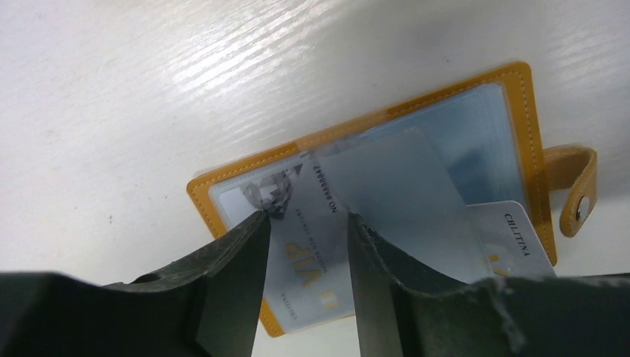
Would the gripper's straight-line trajectory pass more than 50 millimetres from the tan-orange wallet at (559, 167)?
Yes.
As seen in the frame, on which horizontal side of the card holder at (492, 156) are the fingertips?
Left.
Looking at this image, if the gripper moves 46 millimetres forward, will the fingertips travel beyond the card holder at (492, 156)?
Yes.
